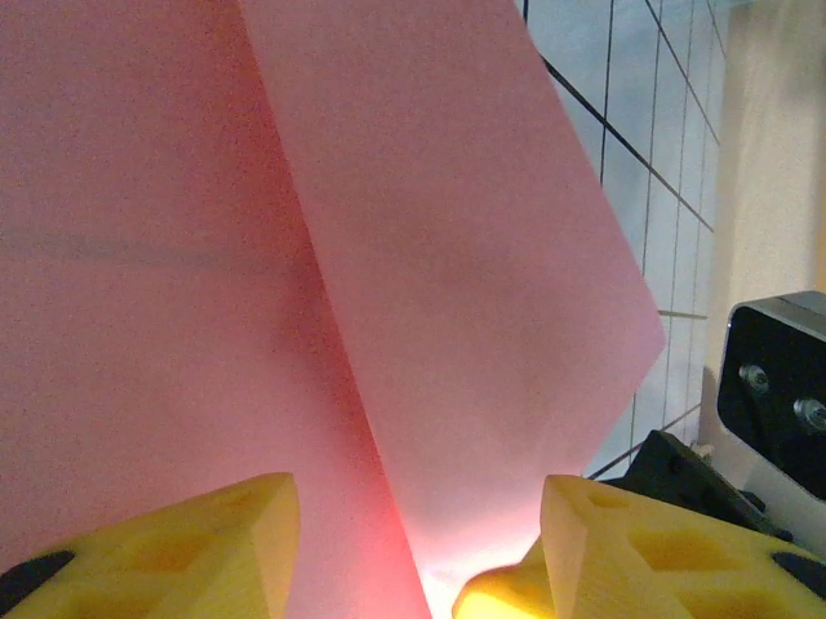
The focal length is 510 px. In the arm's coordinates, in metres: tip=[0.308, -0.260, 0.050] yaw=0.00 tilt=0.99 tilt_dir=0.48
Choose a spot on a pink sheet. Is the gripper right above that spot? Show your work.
Pink sheet: at (178, 364)
Where the gripper would land: (274, 453)
Offset right in the image ≈ -0.023 m
Offset up in the image ≈ 0.024 m
Image right, in the arm's axes = (cos(yaw), sin(yaw)) = (cos(0.00), sin(0.00)) = (1.000, 0.000)
Image up, in the arm's axes = (-sin(yaw), cos(yaw)) = (0.000, 1.000)
Move = offset right * image right + offset up * image up = -0.023 * (1.000, 0.000) + 0.024 * (0.000, 1.000) = (-0.023, 0.024) m
Goal = tip + move = (0.308, -0.260) + (-0.023, 0.024) = (0.285, -0.236) m
Distance to move = sqrt((-0.023)^2 + 0.024^2) = 0.033 m
Lined up (within 0.02 m)? 0.033 >= 0.02, so no
